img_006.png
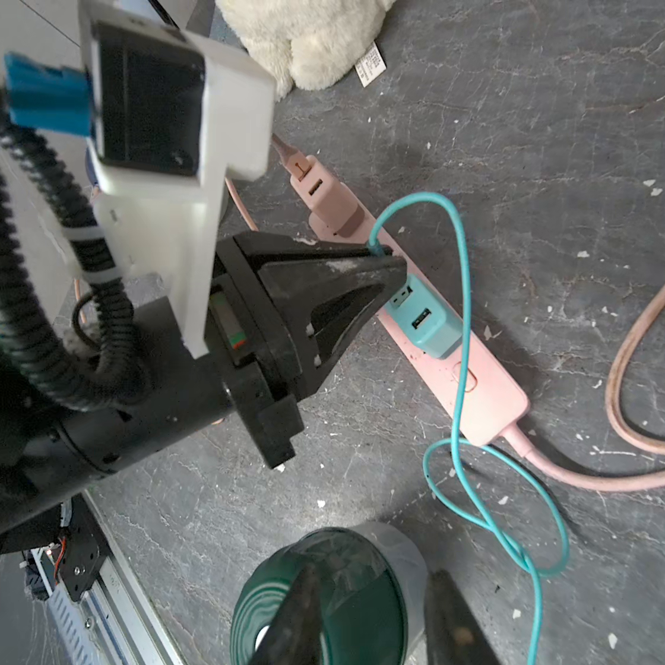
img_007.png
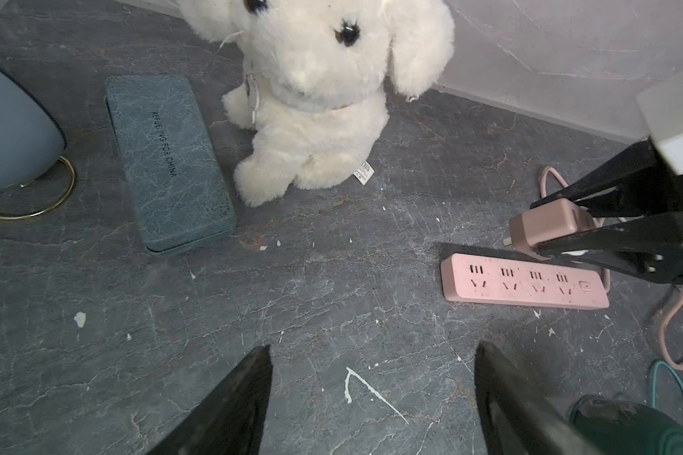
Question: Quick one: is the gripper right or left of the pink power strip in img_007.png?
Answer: Left

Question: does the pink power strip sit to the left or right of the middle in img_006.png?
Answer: Right

